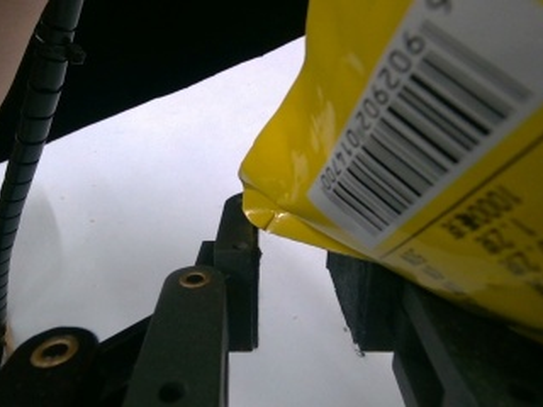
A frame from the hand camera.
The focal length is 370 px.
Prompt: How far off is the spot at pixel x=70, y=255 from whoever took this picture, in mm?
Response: 267 millimetres.

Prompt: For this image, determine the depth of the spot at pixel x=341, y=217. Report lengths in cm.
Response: 7.0 centimetres.

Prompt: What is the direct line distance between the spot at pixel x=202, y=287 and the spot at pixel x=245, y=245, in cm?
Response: 1.5 centimetres.

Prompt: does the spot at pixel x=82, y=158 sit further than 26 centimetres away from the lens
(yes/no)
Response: Yes.

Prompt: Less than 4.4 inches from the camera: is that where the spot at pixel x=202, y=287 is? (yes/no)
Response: Yes.

